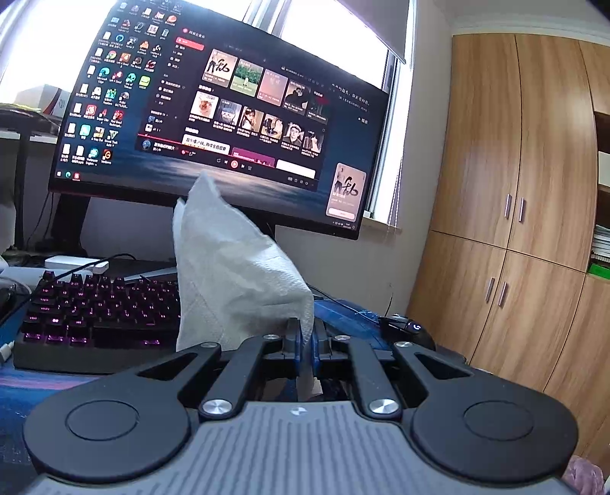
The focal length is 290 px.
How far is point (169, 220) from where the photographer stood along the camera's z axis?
0.555 meters

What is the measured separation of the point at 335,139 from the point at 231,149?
20.9 centimetres

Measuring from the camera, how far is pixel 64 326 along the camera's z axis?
0.541 ft

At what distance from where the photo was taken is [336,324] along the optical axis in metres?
0.437

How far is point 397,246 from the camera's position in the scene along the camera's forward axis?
3.859ft

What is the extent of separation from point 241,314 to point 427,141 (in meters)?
1.328

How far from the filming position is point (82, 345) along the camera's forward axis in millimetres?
171

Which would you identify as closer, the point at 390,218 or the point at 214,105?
the point at 214,105

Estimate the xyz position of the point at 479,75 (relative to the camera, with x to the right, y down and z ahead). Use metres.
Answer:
(0.951, -0.962, 1.068)

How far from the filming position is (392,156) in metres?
1.056

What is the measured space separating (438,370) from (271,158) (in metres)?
0.457

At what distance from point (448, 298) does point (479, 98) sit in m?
1.043

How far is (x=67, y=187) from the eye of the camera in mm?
289

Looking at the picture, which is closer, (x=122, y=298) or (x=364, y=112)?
(x=122, y=298)

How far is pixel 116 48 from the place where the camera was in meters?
0.261

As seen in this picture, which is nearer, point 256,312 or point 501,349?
point 256,312

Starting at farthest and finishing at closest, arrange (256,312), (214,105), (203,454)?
(214,105)
(256,312)
(203,454)

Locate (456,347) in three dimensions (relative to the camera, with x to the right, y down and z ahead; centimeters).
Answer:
(72.4, 43.3, 113.3)

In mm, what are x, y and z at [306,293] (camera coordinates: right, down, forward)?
(2, 18, 128)

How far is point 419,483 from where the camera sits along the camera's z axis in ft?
0.113

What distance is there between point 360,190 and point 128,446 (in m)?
0.590

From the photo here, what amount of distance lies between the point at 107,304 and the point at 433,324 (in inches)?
53.05

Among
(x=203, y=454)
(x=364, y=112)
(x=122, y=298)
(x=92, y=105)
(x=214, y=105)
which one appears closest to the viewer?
(x=203, y=454)
